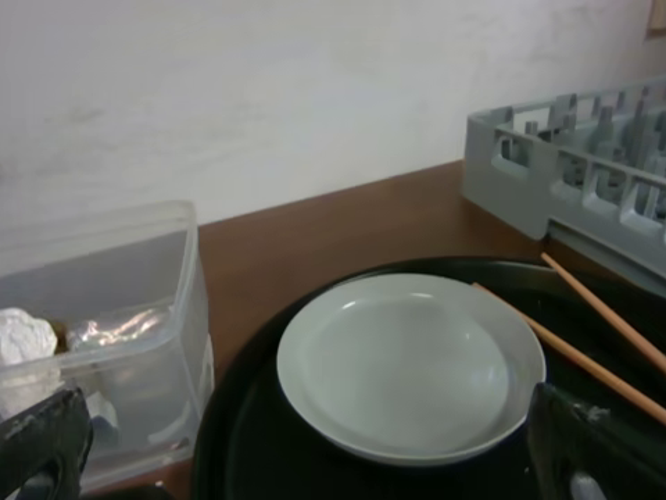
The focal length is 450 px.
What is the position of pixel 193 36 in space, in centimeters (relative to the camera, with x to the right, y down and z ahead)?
(-16.5, -25.2, 52.4)

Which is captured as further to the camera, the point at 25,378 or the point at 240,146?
the point at 240,146

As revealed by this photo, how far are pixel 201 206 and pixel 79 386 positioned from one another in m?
0.398

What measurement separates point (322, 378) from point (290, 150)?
0.374m

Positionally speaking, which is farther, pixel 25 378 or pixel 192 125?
pixel 192 125

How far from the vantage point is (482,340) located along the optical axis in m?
0.355

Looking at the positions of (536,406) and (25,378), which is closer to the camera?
(536,406)

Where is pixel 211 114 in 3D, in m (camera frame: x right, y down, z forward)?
(-0.155, -0.173, 0.568)

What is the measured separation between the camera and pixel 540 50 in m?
0.710

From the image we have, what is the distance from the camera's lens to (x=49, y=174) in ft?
1.726

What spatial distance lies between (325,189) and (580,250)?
0.351m

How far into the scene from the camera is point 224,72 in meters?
0.554

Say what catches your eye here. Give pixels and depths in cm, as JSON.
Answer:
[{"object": "wrapper", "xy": [17, 338], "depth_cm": 34.4}, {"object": "pale plate", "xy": [410, 363], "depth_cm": 34.7}, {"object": "chopsticks", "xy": [636, 340], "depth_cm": 32.1}, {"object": "tub", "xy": [144, 278], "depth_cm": 41.4}]

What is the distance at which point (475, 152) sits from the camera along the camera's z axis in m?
0.567

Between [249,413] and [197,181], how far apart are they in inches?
14.49

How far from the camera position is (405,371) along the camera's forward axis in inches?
13.41

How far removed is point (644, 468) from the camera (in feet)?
0.214

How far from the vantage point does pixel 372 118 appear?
2.139 ft
